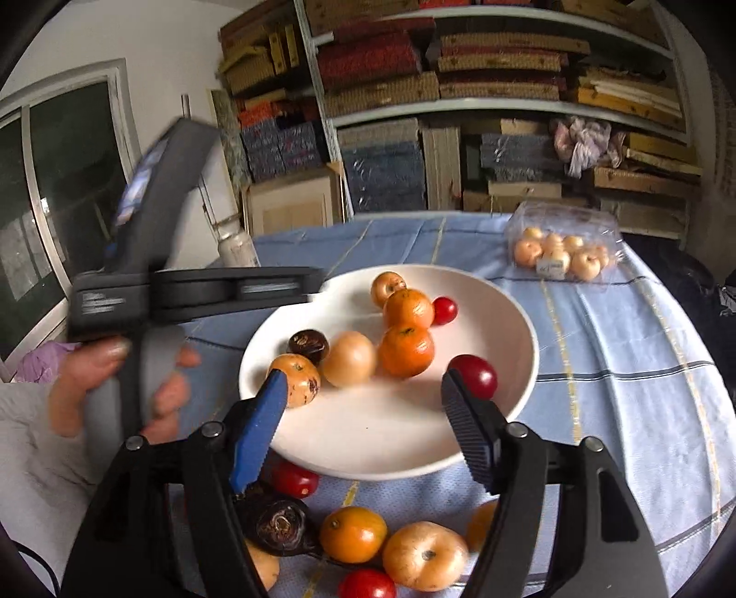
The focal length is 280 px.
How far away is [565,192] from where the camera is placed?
960 mm

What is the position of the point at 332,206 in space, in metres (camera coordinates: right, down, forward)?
(-0.149, -0.467, 1.310)

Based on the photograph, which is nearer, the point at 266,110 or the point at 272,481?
the point at 272,481

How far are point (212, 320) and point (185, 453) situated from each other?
0.377 metres

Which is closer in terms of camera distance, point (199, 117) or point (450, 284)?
point (450, 284)

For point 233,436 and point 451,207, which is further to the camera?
point 451,207

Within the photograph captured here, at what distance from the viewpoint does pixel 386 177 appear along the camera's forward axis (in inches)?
49.56

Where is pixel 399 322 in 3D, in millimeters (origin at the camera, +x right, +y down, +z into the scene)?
(31, 17, 249)

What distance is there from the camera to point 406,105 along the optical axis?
1005 millimetres

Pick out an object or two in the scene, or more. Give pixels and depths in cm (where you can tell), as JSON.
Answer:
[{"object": "pale yellow fruit", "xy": [348, 359], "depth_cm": 21.6}, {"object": "dark brown fruit", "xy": [309, 345], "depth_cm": 25.5}, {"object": "blue tablecloth", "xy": [621, 368]}]

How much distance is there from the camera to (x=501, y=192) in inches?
41.92

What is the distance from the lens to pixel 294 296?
143 mm

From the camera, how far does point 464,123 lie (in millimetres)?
1056

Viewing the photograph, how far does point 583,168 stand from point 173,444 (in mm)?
1317

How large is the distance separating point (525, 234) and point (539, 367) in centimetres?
23.2

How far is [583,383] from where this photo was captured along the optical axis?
181mm

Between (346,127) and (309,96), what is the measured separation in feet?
1.628

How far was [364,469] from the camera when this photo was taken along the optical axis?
0.146 m
